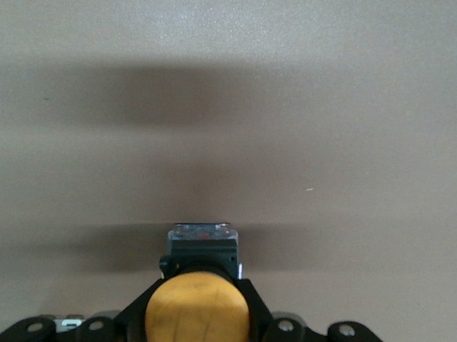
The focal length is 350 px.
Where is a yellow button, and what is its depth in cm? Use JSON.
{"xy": [197, 318], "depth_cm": 12.0}
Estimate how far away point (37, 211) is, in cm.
19.0
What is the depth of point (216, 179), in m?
0.19
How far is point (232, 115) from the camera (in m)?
0.18
